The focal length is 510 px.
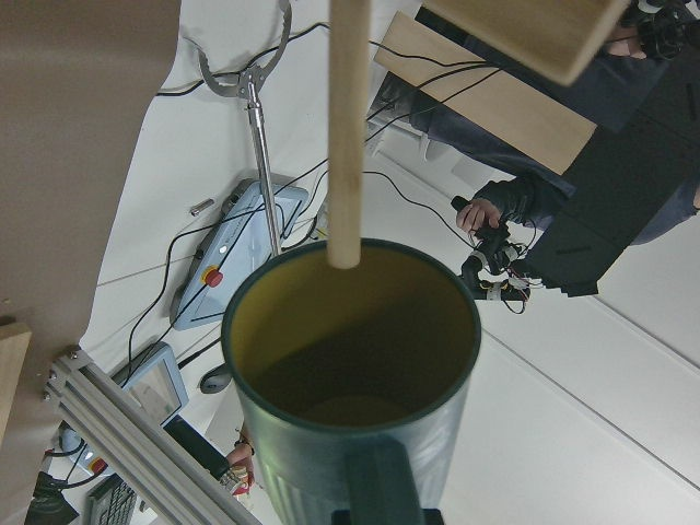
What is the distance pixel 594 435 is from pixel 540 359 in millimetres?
401

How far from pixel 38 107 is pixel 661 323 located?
224.8 cm

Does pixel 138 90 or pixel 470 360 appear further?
pixel 138 90

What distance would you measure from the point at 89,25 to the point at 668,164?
78.6 cm

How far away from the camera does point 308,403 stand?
0.213m

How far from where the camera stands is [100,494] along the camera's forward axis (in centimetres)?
105.6

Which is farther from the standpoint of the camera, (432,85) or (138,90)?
(432,85)

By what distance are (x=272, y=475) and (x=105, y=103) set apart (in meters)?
0.334

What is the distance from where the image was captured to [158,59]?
394mm

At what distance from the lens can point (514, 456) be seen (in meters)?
2.416

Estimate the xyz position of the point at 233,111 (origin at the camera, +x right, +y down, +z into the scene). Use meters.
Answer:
(-0.157, -0.207, 0.681)

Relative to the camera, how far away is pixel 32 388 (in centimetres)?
50.6

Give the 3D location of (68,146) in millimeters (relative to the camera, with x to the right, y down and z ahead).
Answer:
(-208, -88, 374)

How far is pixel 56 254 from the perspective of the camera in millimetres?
430

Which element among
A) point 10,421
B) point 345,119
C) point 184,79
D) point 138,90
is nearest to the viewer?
point 345,119

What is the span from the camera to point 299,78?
76.8cm

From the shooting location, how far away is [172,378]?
98.1 centimetres

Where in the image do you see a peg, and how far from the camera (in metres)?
(348, 131), 0.120 metres
